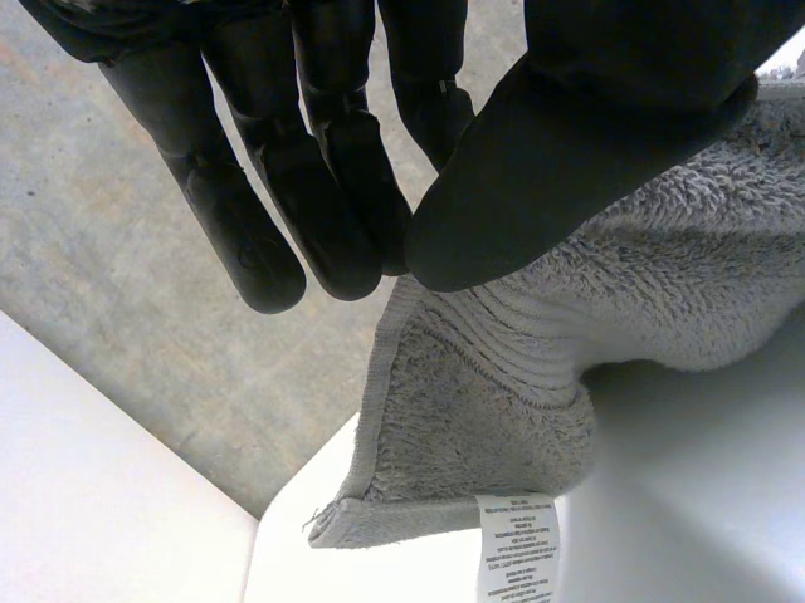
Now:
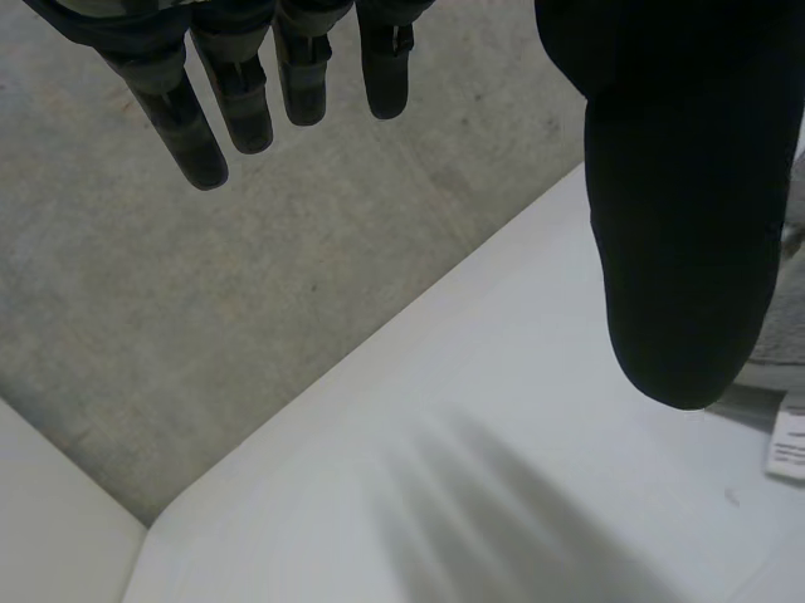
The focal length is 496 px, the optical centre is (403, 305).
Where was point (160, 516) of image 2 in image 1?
[268, 509]
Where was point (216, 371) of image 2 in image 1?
[305, 365]
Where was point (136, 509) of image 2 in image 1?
[245, 502]
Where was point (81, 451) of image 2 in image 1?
[190, 451]
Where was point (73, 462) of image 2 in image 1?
[185, 462]
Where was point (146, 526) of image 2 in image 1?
[257, 519]
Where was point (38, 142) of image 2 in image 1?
[123, 165]
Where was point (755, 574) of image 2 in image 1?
out of view
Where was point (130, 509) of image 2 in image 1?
[239, 503]
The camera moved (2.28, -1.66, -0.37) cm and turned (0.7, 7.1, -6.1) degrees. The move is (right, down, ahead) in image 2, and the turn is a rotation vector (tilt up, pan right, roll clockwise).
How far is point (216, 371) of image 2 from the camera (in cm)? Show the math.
In image 1: (305, 365)
Lens distortion: small
Corrected for the turn = (305, 365) rotated by (-0.7, -7.1, 6.1) degrees = (233, 359)
Shift in x = 233 - 216 = 17 px
Pixels from centre = 233 - 403 = -170 px
Depth = (focal length * move right - pixels from centre * move ahead) / shift = (496 * 2.28 - (-170) * (-0.37)) / 17 = (1130.88 - 62.9) / 17 = 1067.98 / 17 = 62.8 cm
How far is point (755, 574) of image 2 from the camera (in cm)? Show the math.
In image 1: out of view, so can't triangulate
Estimated depth: about 17.0 cm
